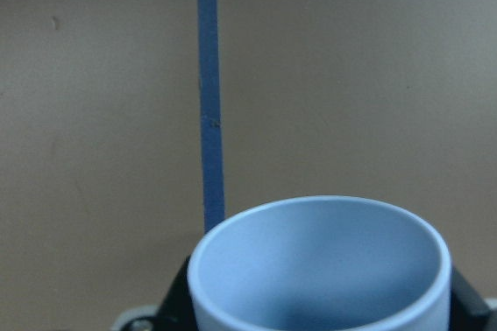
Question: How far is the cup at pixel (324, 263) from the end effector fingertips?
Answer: 0.5 centimetres

